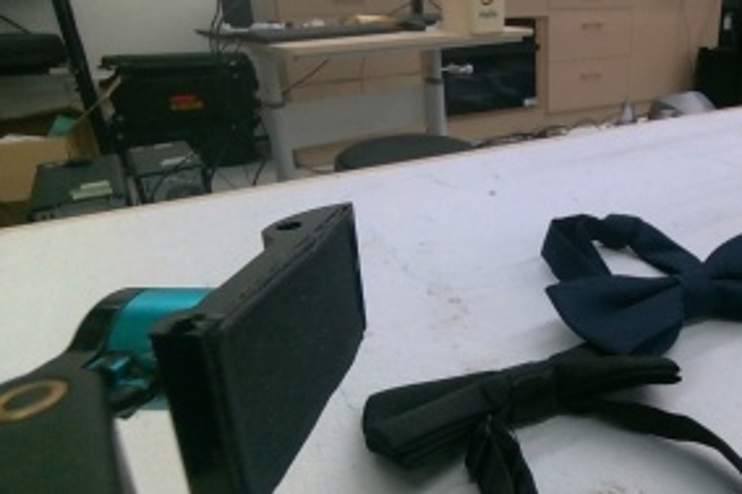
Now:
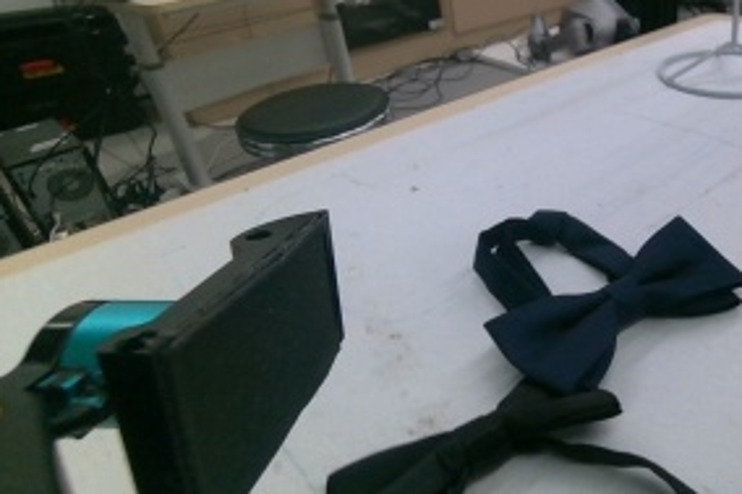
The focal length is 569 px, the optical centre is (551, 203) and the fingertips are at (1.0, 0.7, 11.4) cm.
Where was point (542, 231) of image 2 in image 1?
[614, 231]
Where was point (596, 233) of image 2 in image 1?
[670, 241]
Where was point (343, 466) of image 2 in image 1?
[383, 390]
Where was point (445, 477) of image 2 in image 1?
[485, 405]
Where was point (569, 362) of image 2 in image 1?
[628, 330]
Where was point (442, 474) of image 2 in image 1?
[483, 402]
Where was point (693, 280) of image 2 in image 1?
out of view
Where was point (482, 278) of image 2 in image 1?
[548, 263]
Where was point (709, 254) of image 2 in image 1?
out of view
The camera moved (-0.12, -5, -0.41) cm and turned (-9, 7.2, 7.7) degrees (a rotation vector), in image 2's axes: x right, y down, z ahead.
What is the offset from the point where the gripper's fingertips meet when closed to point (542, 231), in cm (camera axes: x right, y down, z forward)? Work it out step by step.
Match in image 1: (614, 231)
Lens distortion: small
Corrected for the turn = (614, 231) rotated by (9, -7.2, -7.7) degrees = (540, 138)
Disparity in y = 138 − 231 = -93 px
Pixels from centre = 138 − 203 = -65 px
Depth = (focal length × move down − pixels from centre × move ahead) ÷ disparity = (569 × (-5) − (-65) × (-0.41)) ÷ (-93) = (-2845 − 26.65) ÷ (-93) = -2871.65 ÷ (-93) = 30.9 cm
Right of the camera = (x − centre x) × depth ÷ focal length = (542 − 551) × 30.9 ÷ 569 = -0.5 cm
Down from the camera = (y − centre y) × depth ÷ focal length = (231 − 203) × 30.9 ÷ 569 = 1.5 cm
Offset = (right, down, depth) − fingertips = (-0.5, 1.5, 30.9) − (1.0, 0.7, 11.4) = (-1.5, 0.8, 19.5) cm
Is that point where the fingertips would close? no
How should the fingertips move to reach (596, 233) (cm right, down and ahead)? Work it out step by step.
Match in image 1: (670, 241)
Lens distortion: small
Corrected for the turn = (670, 241) rotated by (9, -7.2, -7.7) degrees = (595, 140)
Disparity in y = 140 − 233 = -93 px
Pixels from centre = 140 − 203 = -63 px
Depth = (focal length × move down − pixels from centre × move ahead) ÷ disparity = (569 × (-5) − (-63) × (-0.41)) ÷ (-93) = (-2845 − 25.83) ÷ (-93) = -2870.83 ÷ (-93) = 30.9 cm
Right of the camera = (x − centre x) × depth ÷ focal length = (596 − 551) × 30.9 ÷ 569 = 2.4 cm
Down from the camera = (y − centre y) × depth ÷ focal length = (233 − 203) × 30.9 ÷ 569 = 1.6 cm
Offset = (right, down, depth) − fingertips = (2.4, 1.6, 30.9) − (1.0, 0.7, 11.4) = (1.4, 0.9, 19.5) cm
Is that point where the fingertips would close? no
